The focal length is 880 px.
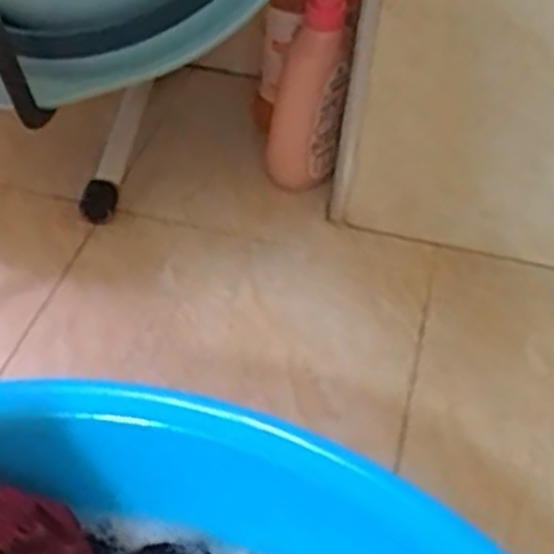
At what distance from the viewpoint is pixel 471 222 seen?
775mm

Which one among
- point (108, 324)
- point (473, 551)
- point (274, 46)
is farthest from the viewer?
point (274, 46)

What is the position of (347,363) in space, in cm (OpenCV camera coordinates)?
(5.2, 6.6, 68.1)

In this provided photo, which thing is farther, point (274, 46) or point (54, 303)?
point (274, 46)

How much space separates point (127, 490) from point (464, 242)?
44.3cm

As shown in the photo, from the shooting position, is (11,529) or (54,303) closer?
(11,529)

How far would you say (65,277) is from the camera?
735mm

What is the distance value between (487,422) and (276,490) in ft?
0.907

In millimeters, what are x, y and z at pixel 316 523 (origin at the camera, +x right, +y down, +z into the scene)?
(17, 115, 417)

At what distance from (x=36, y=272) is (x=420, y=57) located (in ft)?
1.181

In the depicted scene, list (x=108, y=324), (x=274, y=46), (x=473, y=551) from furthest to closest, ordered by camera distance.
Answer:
(x=274, y=46) > (x=108, y=324) > (x=473, y=551)

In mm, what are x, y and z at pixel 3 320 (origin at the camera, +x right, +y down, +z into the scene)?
(-221, 35, 689)

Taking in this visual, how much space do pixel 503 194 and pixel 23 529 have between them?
50.4 cm

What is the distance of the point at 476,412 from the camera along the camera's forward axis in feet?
2.162

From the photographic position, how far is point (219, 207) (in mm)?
809

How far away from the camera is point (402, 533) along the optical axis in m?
0.399

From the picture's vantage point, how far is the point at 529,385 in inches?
26.92

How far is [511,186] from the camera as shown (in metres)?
0.751

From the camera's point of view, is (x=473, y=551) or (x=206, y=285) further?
(x=206, y=285)

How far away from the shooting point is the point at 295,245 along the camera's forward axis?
2.575 ft

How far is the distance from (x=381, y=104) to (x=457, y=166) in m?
0.083

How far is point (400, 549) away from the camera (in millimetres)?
400

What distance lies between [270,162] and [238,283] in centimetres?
16.1
